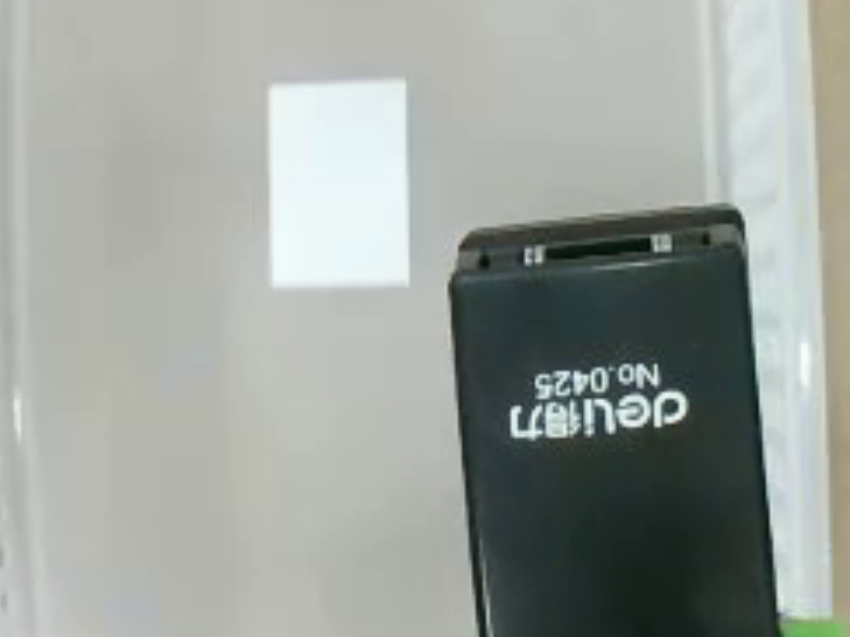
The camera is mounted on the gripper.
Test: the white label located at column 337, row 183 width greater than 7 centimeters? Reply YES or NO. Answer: NO
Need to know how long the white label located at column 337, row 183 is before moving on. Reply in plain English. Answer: I'd put the white label located at column 337, row 183 at 5.0 centimeters.
